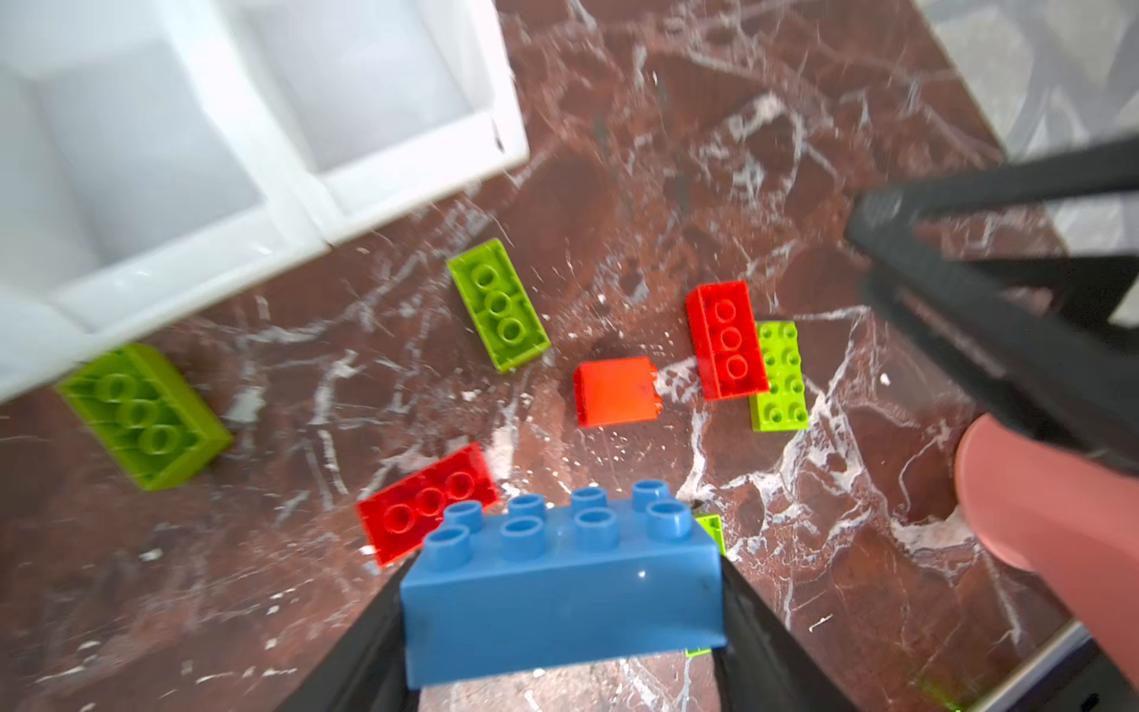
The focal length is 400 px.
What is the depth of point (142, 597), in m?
0.20
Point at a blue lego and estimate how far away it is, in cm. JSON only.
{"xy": [535, 587], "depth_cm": 7.8}
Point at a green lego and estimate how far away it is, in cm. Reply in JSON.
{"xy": [128, 394], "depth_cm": 19.3}
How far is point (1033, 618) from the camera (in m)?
0.25
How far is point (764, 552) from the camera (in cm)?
23.9
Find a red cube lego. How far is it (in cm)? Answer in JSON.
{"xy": [614, 387], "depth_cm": 21.3}
